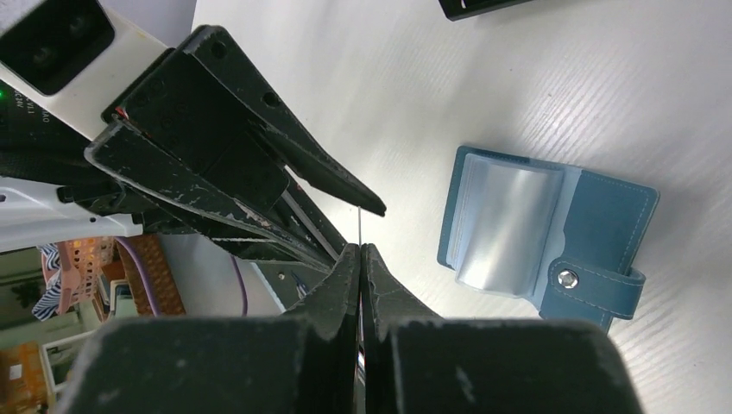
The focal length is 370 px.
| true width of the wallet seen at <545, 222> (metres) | 0.10 |
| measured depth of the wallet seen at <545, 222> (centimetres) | 25 |
